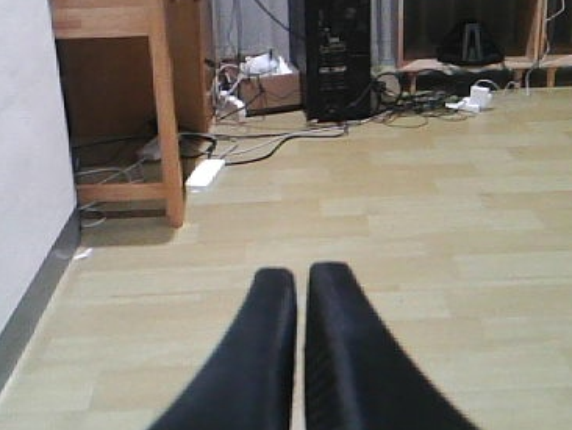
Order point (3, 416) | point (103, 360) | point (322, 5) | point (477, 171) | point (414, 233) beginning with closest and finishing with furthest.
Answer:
1. point (3, 416)
2. point (103, 360)
3. point (414, 233)
4. point (477, 171)
5. point (322, 5)

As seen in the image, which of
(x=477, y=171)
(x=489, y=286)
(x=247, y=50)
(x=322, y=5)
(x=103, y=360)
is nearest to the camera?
(x=103, y=360)

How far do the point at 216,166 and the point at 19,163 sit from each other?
3.111 ft

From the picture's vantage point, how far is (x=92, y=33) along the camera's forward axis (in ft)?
6.541

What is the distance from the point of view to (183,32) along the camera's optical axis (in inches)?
107.80

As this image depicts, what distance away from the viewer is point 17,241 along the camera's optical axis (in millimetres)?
1719

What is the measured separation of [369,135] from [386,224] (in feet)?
2.333

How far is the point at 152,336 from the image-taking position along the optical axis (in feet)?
5.801

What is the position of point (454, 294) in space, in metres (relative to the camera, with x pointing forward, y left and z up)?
(1.867, -0.398, -0.187)

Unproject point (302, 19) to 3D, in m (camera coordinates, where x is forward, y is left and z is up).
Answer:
(2.867, -0.062, 0.736)

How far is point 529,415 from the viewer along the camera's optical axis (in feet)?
4.914

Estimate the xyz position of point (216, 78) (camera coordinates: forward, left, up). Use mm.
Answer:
(3057, 278, 540)

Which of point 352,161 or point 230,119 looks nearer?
point 352,161

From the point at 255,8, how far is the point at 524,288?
6.824 ft

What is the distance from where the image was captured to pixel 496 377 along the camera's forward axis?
1597mm

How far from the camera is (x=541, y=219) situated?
7.206 ft

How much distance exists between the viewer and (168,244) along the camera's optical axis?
214.9 cm

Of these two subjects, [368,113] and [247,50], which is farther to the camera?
[247,50]

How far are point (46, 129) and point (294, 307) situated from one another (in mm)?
1887

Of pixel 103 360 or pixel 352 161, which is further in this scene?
pixel 352 161

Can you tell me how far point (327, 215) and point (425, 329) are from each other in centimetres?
61.0

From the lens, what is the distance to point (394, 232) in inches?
84.73

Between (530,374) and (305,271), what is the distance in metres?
0.613
